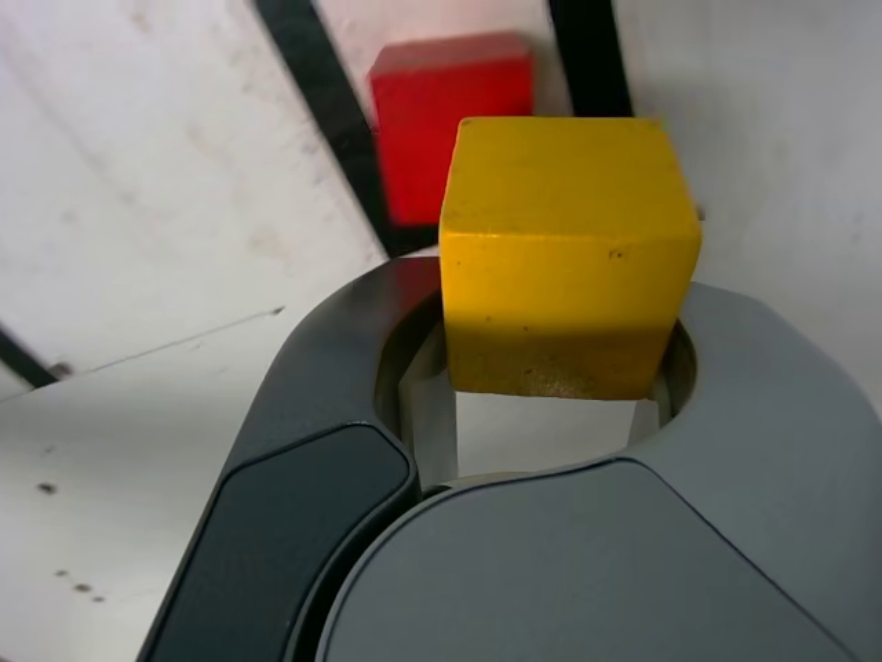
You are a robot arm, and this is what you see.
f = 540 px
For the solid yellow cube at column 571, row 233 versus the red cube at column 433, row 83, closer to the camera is the solid yellow cube.
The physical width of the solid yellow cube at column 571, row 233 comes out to 3.8 cm.
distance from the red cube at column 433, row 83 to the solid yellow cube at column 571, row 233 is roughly 7.5 cm
